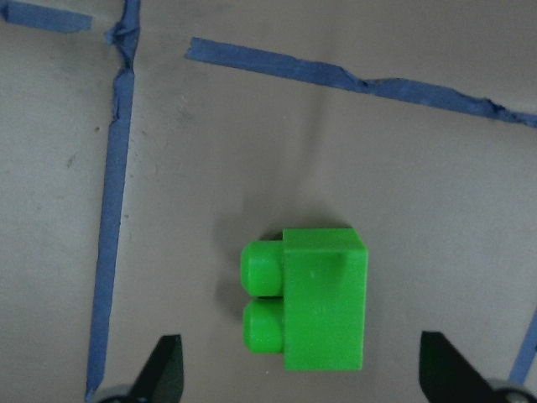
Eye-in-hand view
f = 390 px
Does the ray from the fingers go within 3 centimeters of the brick? Write 1 for yes and 0 for no.
1

how far ahead along the gripper direction is the brick
(Unit: centimetres) Roughly is fine. Digits only.
2

